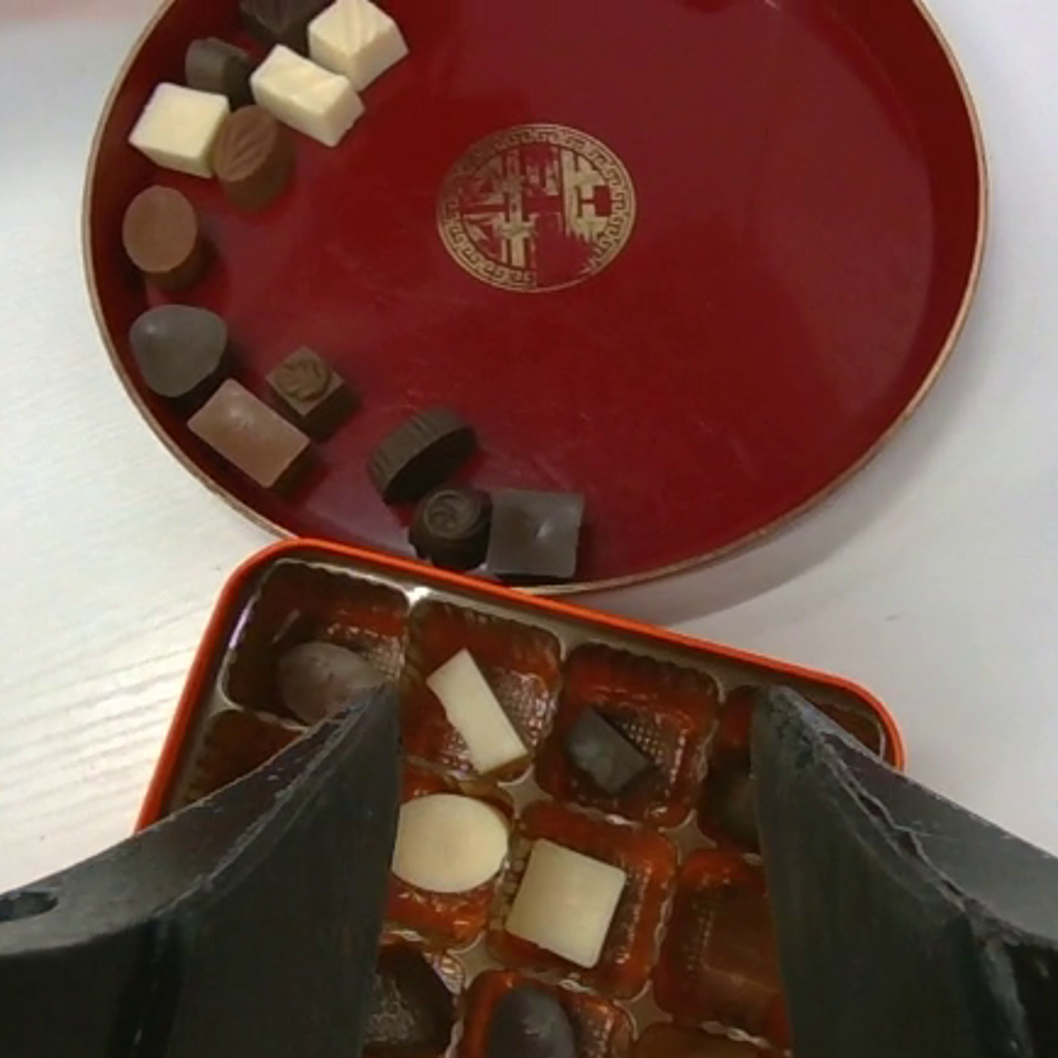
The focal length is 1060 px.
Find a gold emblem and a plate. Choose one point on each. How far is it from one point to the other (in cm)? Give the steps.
Gold emblem: at (535, 193), depth ≈ 37.4 cm
Plate: at (630, 237), depth ≈ 36.9 cm
Difference across the image ≈ 3.8 cm
Depth difference = 37.4 − 36.9 = 0.5 cm
Total distance = √(difference across the image² + depth difference²) = √(3.8² + 0.5²) = 3.8 cm
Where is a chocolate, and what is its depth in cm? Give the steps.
Location: (427, 444)
Edges: (378, 489), (461, 420)
Apparent span = √((461 − 378)² + (489 − 420)²) = 108 px
True span ≈ 3.3 cm
Depth = focal length × true span ÷ apparent span = 1060 × 3.3 ÷ 108 = 32.4 cm
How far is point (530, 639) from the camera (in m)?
0.291
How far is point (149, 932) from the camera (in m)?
0.066
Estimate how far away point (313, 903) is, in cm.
10.2
